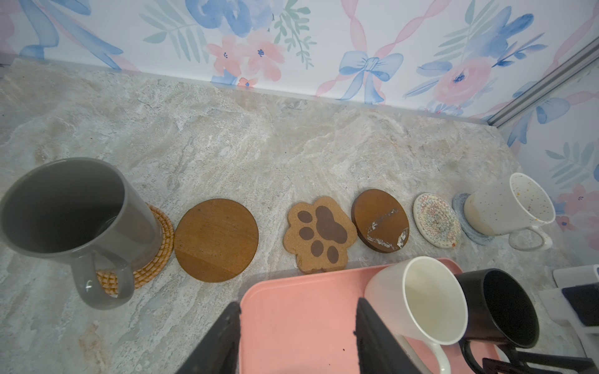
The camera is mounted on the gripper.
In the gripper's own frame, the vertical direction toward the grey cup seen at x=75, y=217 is down.
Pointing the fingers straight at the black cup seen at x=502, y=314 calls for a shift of 0.28m to the right and 0.18m down.
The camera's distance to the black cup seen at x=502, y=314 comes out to 0.28m.
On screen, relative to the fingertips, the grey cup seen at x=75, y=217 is higher.
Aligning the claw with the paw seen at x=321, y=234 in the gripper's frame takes 0.04m to the right and 0.12m down.
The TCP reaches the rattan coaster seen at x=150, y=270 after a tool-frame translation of 0.17m to the left, 0.11m down and 0.12m forward.
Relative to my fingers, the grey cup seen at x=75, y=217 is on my left.
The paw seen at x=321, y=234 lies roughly 0.23m from the fingertips.
